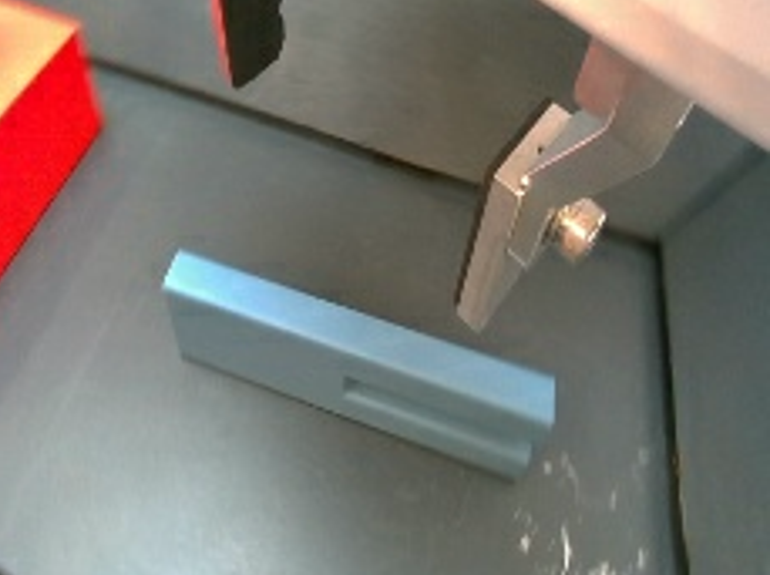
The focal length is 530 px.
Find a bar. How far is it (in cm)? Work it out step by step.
Position in the image: (358, 358)
Edge pixels: (170, 303), (545, 433)
Size in pixels = sqrt((545 - 170)**2 + (433 - 303)**2) = 397 px
Physical size ~ 14.6 cm
Depth = focal length * physical size / size in pixels = 530 * 14.6 / 397 = 19.5 cm
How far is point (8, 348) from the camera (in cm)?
23.3
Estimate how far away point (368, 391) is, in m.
0.210
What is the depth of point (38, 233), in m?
0.265
